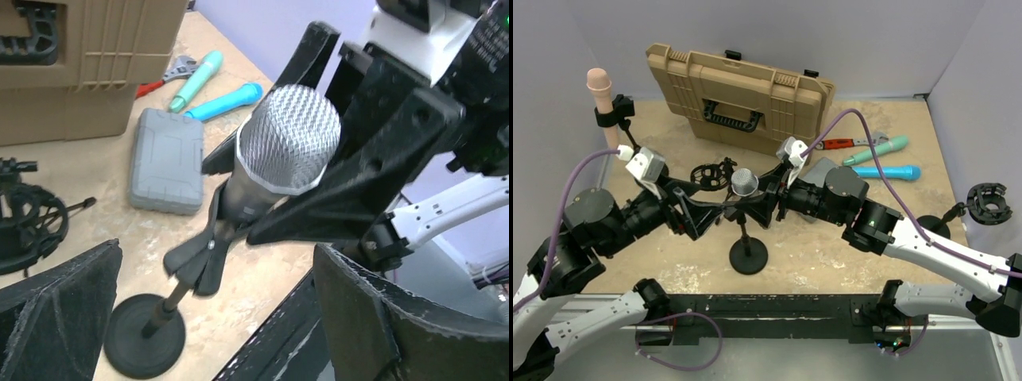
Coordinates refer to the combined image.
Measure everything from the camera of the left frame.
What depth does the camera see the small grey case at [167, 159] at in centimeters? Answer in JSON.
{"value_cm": 57.6}

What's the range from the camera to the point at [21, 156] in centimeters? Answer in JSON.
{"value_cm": 51.3}

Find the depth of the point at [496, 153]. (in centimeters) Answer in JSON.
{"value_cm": 28.1}

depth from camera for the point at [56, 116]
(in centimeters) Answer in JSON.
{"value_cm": 49.6}

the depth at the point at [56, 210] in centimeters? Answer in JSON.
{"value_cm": 29.8}

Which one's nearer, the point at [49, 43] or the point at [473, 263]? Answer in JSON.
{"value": "point at [49, 43]"}

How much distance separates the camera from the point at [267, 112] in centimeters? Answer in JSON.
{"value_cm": 15.2}

